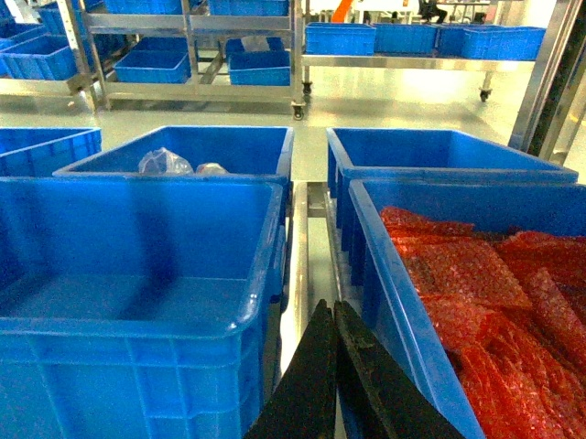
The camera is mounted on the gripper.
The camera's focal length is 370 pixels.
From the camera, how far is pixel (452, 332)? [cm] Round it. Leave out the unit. 34
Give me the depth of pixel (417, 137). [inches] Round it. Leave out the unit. 37
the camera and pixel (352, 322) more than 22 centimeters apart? no
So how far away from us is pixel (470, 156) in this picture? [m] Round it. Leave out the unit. 0.84
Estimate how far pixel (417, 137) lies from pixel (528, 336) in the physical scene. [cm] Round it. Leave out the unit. 67
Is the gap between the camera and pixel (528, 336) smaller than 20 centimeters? no
